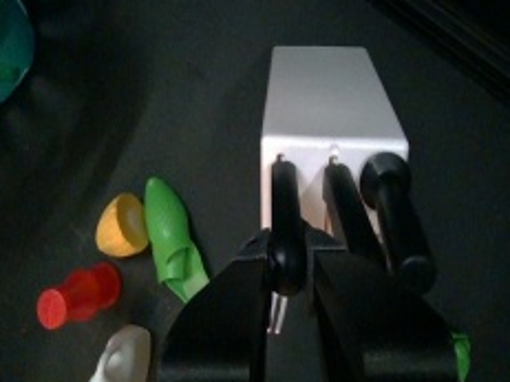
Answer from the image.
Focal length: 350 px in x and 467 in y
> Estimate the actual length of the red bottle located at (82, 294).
Estimated 7.2 centimeters.
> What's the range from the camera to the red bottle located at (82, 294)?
I'd estimate 26.0 centimeters.
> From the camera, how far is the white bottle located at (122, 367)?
Depth: 26.6 centimeters.
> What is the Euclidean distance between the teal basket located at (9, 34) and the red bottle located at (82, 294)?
Around 16.8 centimeters, point to point.
